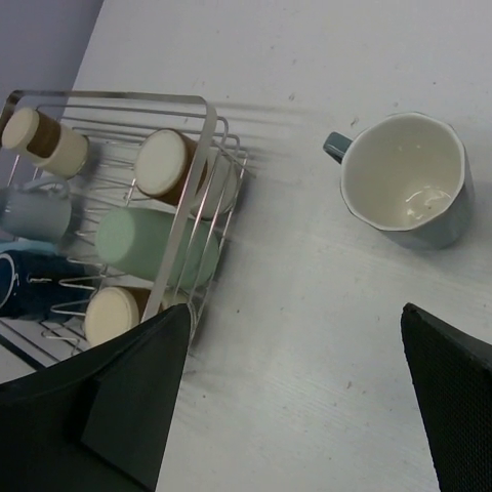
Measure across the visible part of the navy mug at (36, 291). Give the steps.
Actual size ≈ 8.0 cm
Opposite edges: (33, 320), (40, 254)
Size in pixels = √((40 - 33)² + (320 - 254)²) = 66 px
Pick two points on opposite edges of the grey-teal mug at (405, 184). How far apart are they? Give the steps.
Actual size ≈ 8.0 cm
Opposite edges: (344, 202), (468, 167)
Size in pixels = √((468 - 344)² + (202 - 167)²) = 129 px
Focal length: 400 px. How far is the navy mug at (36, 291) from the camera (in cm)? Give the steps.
Distance = focal length · actual size / size in pixels = 400 · 8.0 / 66 = 48.5 cm
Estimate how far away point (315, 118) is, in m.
0.434
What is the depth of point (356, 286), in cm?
37.7
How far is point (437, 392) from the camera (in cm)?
10.9
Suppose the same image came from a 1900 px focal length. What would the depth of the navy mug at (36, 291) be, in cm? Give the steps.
Distance = focal length · actual size / size in pixels = 1900 · 8.0 / 66 = 230.3 cm
